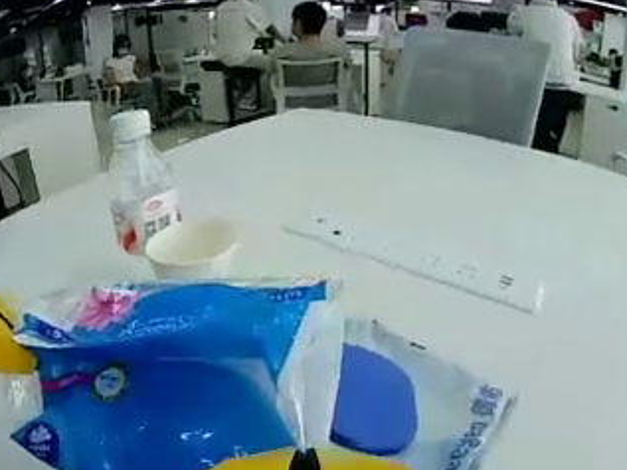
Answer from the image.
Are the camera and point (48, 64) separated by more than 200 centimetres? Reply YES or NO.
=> YES
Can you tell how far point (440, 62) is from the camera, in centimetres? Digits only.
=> 104.3
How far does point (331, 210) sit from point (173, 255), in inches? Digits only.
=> 10.6
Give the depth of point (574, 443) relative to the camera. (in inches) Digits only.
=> 8.8
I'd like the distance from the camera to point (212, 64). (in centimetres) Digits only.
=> 371.2
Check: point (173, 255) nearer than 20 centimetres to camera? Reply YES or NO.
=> NO
